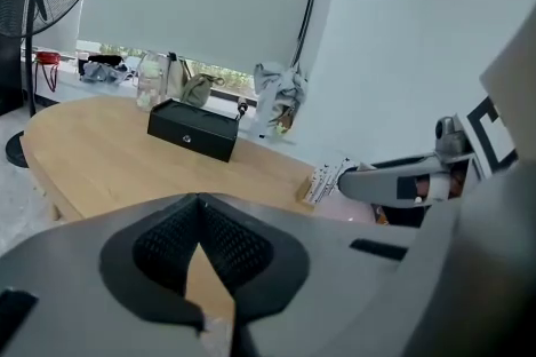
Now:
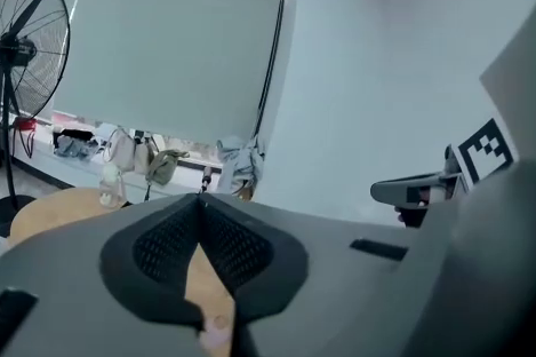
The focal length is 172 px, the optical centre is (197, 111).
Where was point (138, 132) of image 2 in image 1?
[171, 54]
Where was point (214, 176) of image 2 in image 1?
[249, 107]
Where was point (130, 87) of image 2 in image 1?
[162, 10]
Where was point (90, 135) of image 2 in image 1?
[119, 59]
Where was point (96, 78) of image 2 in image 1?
[125, 3]
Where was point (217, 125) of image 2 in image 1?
[254, 53]
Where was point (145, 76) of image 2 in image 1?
out of view
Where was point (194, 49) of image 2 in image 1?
out of view
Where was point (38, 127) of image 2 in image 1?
[61, 62]
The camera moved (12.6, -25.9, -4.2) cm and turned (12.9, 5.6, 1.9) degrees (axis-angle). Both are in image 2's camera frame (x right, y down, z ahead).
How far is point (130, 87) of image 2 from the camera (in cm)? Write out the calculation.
In image 1: (162, 10)
Lens distortion: too large to triangulate
Depth by eye: about 125.6 cm
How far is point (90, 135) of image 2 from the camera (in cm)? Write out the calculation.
In image 1: (119, 59)
Lens distortion: too large to triangulate
Depth by eye: about 115.8 cm
